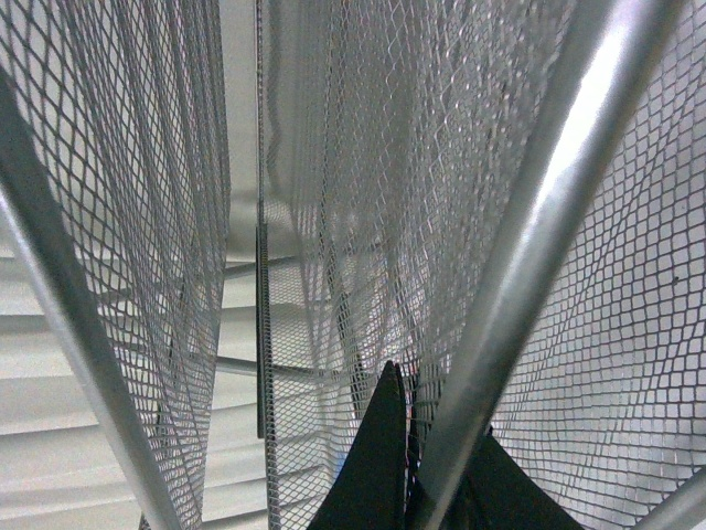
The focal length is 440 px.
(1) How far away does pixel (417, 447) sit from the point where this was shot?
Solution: 8 centimeters
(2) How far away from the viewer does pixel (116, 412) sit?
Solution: 9 centimeters
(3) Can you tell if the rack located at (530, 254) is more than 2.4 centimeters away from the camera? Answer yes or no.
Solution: Yes
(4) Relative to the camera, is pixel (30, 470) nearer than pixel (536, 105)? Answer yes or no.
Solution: No
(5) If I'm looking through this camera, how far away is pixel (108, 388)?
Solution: 8 centimeters
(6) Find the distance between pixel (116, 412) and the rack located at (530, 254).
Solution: 8 centimeters
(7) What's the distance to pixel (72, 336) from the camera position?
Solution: 7 centimeters
